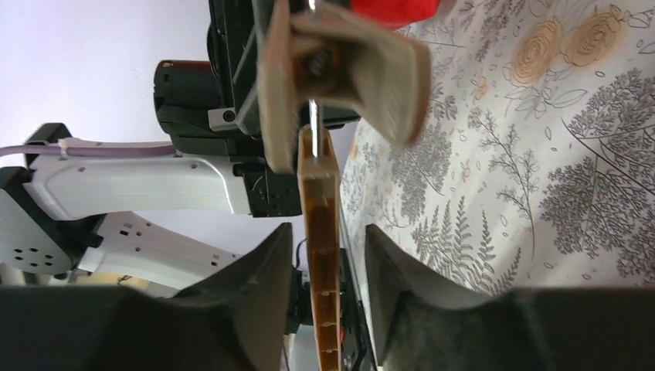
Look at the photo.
Report the depth value at point <473, 87>. Reply in plain English.
Roughly 27.4 cm from the viewpoint.

Identify whichever of point <145, 56> and point <45, 258> lies farther from the camera. Reply in plain English.
Point <145, 56> is deeper.

What's nearer the camera in this picture, point <63, 214> or point <362, 155>? Reply in plain English.
Going with point <63, 214>.

How far does point <473, 87> sit from point <45, 258>? Reply in plain English.
About 41.9 cm apart.

How far is point <368, 84> from point <63, 214>? Reply in plain English.
About 33.7 cm, straight-line.

Estimate depth: point <602, 211>. Reply in plain English.
Approximately 15.5 cm.

i need the depth for point <368, 84>
Reply in plain English.
Somewhere near 6.9 cm.

